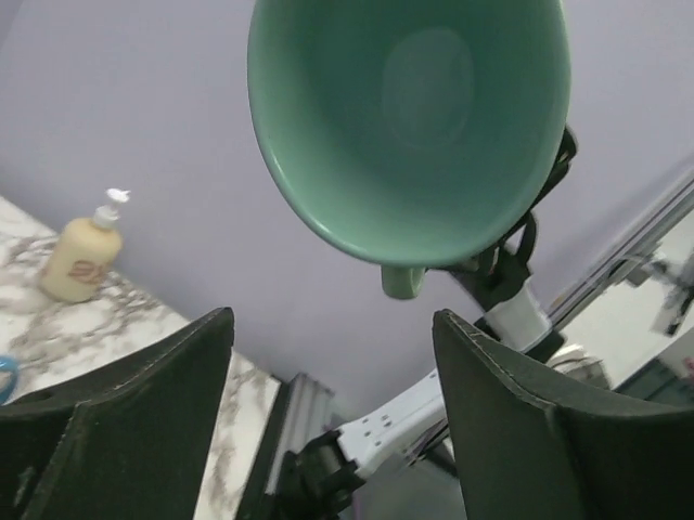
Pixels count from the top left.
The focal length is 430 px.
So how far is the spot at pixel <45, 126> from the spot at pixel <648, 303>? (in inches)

My estimate is 80.4 inches.

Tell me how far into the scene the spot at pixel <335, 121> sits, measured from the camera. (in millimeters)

That's 145 millimeters.

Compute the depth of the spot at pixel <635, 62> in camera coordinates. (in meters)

Approximately 0.643 meters.

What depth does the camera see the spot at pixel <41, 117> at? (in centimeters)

The camera is 72.7 centimeters from the spot at pixel <41, 117>.

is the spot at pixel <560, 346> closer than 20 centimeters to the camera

no

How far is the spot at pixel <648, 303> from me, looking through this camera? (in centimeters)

That's 170.9 centimeters.

